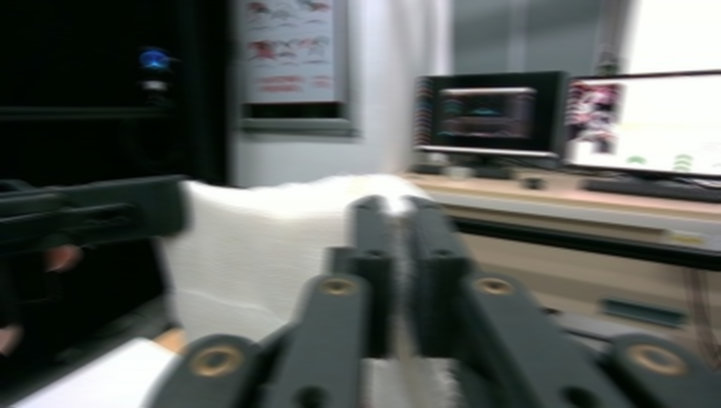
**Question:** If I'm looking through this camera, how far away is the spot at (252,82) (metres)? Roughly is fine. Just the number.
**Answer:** 1.7

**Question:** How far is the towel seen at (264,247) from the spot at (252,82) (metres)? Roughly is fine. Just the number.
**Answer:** 1.7

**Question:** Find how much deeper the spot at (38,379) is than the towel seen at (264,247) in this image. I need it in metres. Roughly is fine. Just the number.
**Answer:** 1.3

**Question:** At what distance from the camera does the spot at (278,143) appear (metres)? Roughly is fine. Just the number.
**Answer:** 1.7

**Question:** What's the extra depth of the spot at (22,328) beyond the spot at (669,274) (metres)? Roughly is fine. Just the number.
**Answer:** 0.2

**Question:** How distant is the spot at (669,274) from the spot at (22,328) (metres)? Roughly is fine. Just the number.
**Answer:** 2.2

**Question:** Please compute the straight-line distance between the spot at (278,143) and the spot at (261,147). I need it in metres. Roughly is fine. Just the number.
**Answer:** 0.1

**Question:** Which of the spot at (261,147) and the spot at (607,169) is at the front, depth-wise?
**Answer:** spot at (607,169)

